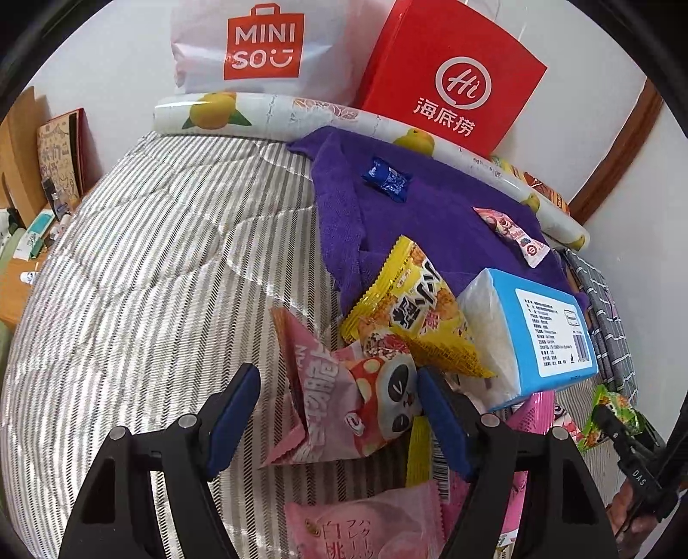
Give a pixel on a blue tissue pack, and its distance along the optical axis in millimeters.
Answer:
[538, 331], 138 millimeters

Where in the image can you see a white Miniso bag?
[258,47]

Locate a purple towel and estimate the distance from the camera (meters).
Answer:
(430, 211), 0.275 meters

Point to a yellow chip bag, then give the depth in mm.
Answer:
(413, 310), 137 mm

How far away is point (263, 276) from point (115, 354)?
4.43 inches

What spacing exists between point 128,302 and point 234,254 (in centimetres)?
8.3

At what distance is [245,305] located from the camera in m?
0.158

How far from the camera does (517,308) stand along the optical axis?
5.58 inches

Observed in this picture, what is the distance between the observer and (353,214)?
178 mm

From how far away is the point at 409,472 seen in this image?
104 millimetres

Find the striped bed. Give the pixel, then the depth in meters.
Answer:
[151,267], 0.149 meters

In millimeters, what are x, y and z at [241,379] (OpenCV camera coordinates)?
(-38, 31, 94)

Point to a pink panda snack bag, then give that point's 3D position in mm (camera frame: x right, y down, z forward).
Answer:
(344, 396), at (2, 38, 98)

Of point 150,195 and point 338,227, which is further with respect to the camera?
point 150,195

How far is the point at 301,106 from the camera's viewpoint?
0.770 feet

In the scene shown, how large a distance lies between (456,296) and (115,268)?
25.1 centimetres

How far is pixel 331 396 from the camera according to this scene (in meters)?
0.097

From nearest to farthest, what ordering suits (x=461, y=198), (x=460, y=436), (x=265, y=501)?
(x=460, y=436), (x=265, y=501), (x=461, y=198)

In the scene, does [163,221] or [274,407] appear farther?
[163,221]

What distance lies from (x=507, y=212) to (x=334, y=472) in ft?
1.345

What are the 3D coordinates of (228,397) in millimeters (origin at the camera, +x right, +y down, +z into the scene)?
(-39, 35, 84)

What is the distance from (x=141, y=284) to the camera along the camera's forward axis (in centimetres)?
14.1

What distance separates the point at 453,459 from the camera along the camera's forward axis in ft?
0.223
